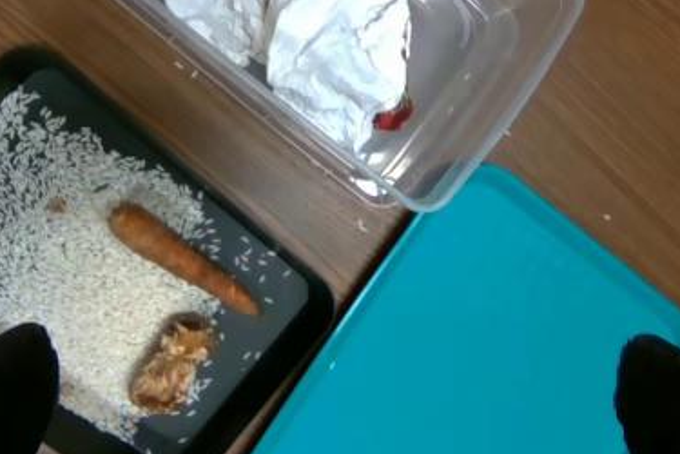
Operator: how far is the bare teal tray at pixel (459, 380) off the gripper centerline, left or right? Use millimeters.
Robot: right by 95 millimeters
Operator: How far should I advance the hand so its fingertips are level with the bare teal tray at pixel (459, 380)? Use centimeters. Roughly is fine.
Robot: 27 centimeters
